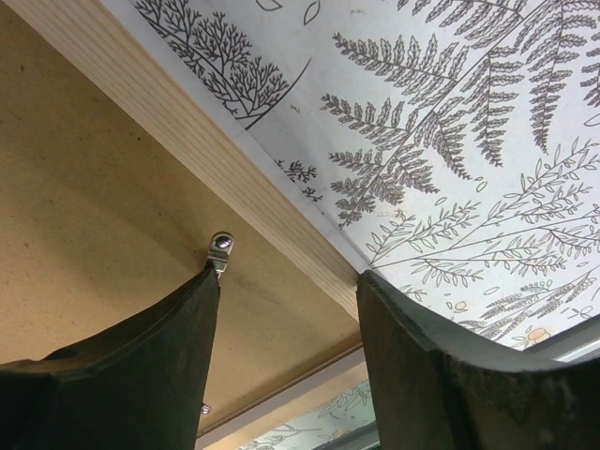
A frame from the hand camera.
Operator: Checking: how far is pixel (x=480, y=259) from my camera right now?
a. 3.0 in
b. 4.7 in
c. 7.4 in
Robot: c.
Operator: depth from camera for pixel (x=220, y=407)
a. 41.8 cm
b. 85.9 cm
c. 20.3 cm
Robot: c.
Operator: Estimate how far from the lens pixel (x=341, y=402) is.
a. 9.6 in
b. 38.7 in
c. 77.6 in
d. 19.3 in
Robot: a.
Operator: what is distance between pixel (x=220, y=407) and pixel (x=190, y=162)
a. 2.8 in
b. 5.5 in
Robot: b.
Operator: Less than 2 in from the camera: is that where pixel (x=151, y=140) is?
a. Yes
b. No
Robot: b.
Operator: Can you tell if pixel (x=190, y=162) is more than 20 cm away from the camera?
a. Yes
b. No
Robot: b.
